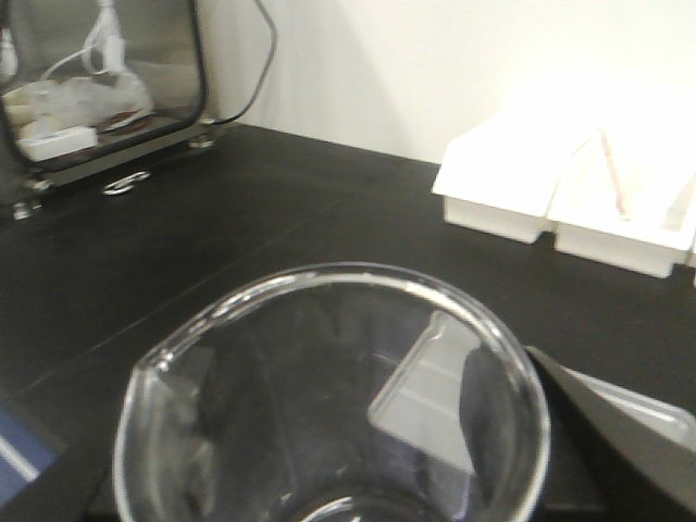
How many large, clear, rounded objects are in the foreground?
There is one large, clear, rounded object in the foreground.
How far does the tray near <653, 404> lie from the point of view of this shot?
0.468 metres.
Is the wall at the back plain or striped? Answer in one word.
Plain
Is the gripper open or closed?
It isn't possible to tell, because the gripper's jaws can't be clearly made out.
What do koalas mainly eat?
Eucalyptus leaves
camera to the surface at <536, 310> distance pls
0.602 metres.
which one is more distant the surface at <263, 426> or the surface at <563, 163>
The surface at <563, 163>.
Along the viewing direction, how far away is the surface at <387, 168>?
0.996 metres.
